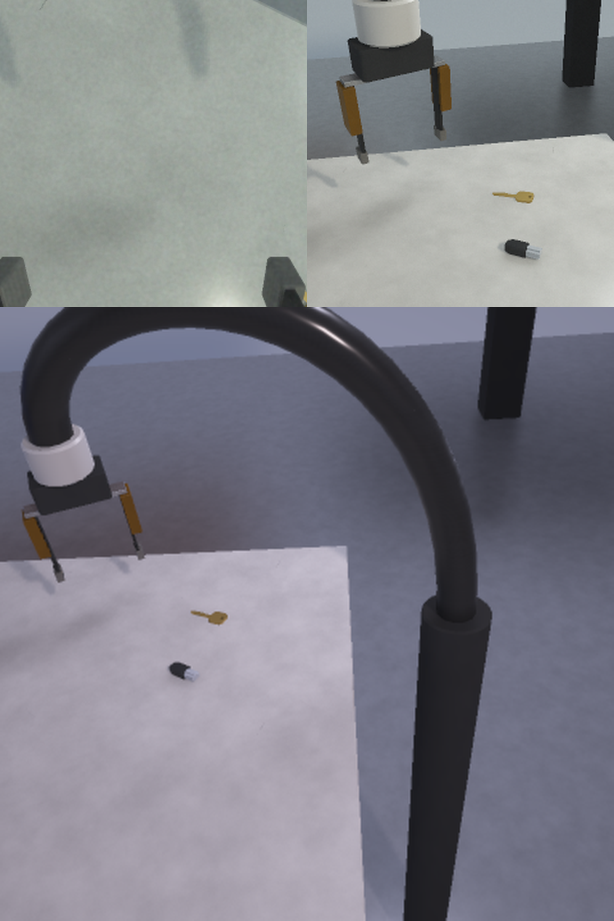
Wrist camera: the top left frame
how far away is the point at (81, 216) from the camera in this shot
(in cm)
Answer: 18.9 cm.
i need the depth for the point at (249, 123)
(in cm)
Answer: 16.9 cm.
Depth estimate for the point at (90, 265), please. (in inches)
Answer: 7.8 in.
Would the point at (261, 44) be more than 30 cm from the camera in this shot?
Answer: No.
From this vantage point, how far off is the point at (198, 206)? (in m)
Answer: 0.184 m.
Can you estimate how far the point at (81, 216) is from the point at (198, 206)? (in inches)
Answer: 3.2 in.
